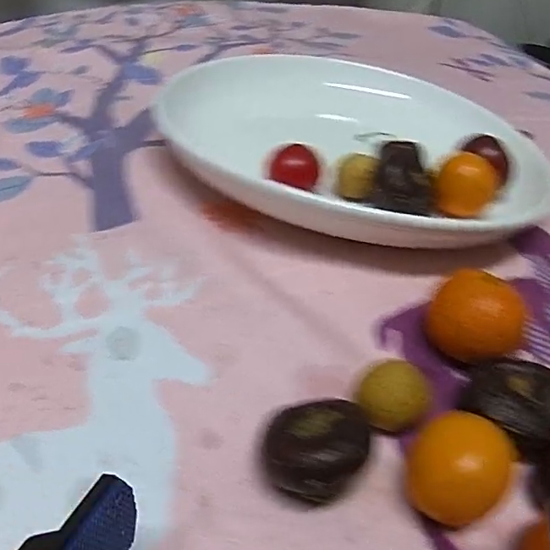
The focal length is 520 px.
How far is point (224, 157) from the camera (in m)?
0.292
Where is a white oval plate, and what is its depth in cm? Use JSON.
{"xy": [223, 114], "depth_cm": 32.5}
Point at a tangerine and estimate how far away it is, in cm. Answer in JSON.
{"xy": [477, 313], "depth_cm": 20.1}
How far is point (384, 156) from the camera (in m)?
0.266
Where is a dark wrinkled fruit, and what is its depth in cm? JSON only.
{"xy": [317, 443], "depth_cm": 15.1}
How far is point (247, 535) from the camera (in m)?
0.149
